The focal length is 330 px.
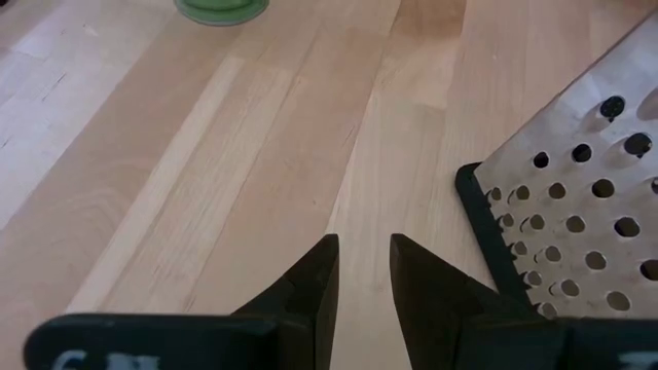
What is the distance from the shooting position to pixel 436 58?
220mm

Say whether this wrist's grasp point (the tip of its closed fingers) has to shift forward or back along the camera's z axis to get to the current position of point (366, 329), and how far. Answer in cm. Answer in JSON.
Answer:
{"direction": "forward", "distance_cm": 3.5}

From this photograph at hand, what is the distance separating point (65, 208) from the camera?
15.5 cm

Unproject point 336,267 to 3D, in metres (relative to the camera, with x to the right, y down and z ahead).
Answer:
(0.001, 0.020, 0.084)

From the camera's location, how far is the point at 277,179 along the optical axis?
172mm

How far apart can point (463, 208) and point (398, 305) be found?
9.6 centimetres

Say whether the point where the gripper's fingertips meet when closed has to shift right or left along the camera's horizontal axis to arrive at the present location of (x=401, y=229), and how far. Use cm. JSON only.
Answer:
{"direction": "right", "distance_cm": 2.4}

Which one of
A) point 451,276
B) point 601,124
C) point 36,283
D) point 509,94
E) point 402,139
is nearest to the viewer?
point 451,276

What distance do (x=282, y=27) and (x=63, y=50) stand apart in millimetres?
132

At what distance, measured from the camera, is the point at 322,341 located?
0.067 m

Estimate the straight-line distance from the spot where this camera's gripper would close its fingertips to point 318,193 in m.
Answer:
0.065

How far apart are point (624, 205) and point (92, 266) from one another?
201 millimetres

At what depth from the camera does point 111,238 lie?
0.496 feet

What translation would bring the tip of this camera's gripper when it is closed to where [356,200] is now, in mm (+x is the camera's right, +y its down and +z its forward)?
(2, -13, 61)

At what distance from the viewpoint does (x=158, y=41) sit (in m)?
0.206

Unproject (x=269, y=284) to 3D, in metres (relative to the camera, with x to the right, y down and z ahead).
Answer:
(-0.028, 0.043, 0.149)

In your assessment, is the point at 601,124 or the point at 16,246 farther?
the point at 16,246

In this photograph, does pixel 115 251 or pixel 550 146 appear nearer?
pixel 550 146

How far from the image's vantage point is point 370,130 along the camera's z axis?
0.624ft

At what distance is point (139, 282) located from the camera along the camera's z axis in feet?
0.473

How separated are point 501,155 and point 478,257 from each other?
0.167ft

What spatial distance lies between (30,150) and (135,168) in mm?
53

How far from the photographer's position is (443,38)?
0.229m

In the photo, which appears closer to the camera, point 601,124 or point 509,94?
point 601,124

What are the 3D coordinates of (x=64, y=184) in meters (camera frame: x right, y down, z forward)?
(-0.130, -0.002, 0.160)

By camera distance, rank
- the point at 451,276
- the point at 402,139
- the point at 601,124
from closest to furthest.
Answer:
the point at 451,276, the point at 601,124, the point at 402,139

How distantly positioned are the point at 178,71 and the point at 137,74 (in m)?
0.023
